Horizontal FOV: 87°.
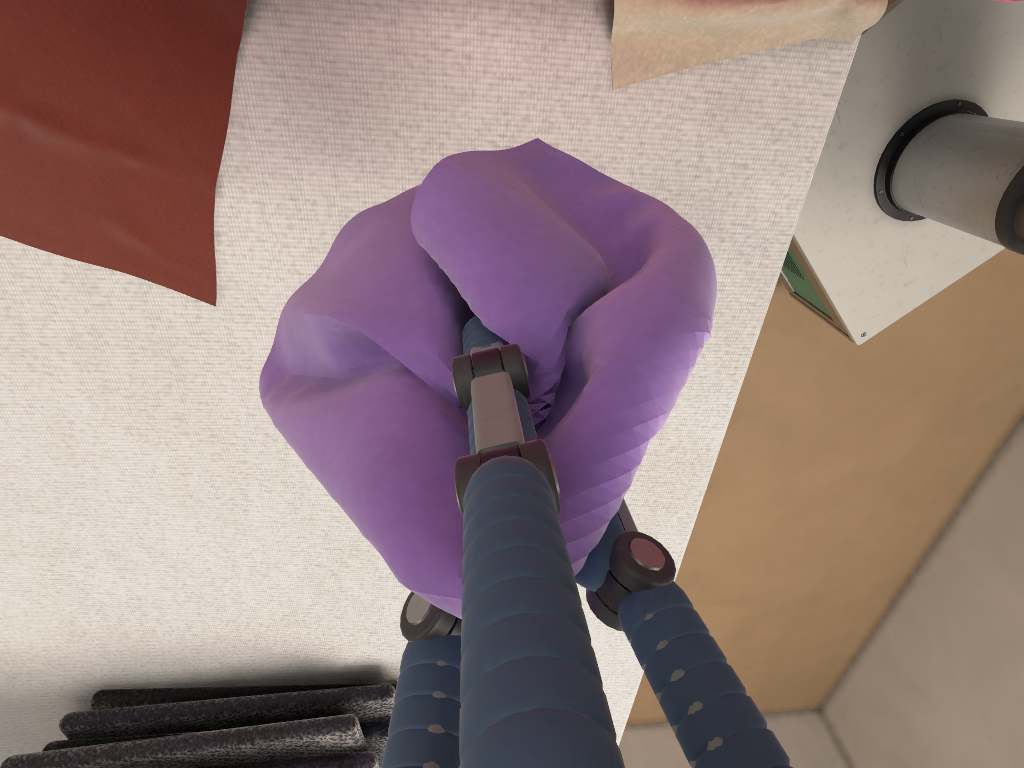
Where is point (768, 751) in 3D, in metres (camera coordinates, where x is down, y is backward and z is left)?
(0.061, -0.090, -0.043)

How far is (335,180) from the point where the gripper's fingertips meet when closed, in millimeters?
353

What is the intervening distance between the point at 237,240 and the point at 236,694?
0.691 meters

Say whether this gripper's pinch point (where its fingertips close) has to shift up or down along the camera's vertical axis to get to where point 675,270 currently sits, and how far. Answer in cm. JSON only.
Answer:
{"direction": "up", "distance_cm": 3.6}

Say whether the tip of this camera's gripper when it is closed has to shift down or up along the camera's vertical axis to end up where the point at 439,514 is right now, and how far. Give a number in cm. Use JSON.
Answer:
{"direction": "down", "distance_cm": 2.7}

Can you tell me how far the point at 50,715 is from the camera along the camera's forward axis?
2.635ft

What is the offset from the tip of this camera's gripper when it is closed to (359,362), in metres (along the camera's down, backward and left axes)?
(-0.011, -0.019, 0.051)

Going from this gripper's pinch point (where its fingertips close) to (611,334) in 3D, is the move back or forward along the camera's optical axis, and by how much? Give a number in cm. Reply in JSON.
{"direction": "back", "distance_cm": 4.1}

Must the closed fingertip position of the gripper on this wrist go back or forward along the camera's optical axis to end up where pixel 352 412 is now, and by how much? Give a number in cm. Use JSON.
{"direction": "back", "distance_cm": 1.8}

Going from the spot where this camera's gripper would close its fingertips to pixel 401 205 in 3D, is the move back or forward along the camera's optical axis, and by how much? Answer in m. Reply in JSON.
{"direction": "forward", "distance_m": 0.078}

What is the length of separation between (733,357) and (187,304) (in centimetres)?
54.7

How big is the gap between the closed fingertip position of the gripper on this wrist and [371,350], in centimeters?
5.0

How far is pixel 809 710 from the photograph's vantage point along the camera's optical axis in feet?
8.815

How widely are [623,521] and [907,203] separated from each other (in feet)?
3.516

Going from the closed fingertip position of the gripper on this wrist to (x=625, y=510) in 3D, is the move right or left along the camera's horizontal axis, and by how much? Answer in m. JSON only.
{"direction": "right", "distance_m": 0.033}

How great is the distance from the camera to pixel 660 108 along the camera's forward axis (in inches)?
17.55

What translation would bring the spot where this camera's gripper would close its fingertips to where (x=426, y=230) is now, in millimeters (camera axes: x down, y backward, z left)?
(-54, -1, 24)

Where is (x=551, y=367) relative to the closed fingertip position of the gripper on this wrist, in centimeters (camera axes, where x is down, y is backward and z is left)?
(-0.8, 2.7, -1.5)

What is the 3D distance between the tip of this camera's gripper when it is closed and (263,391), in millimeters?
121

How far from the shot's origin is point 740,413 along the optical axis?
1.612 m
